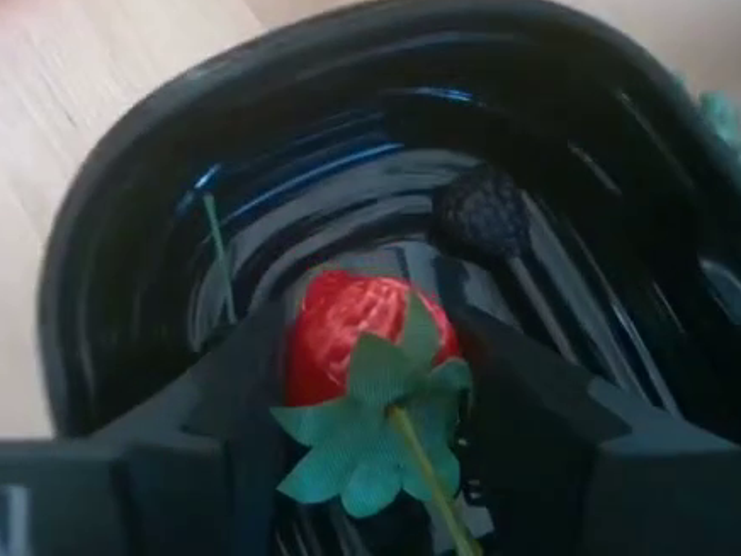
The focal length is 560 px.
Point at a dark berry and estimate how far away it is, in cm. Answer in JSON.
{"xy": [485, 213], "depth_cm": 15.3}
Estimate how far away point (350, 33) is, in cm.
13.1
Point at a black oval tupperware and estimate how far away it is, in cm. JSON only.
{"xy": [119, 199], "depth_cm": 12.6}
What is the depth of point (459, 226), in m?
0.154
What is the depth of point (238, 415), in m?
0.066
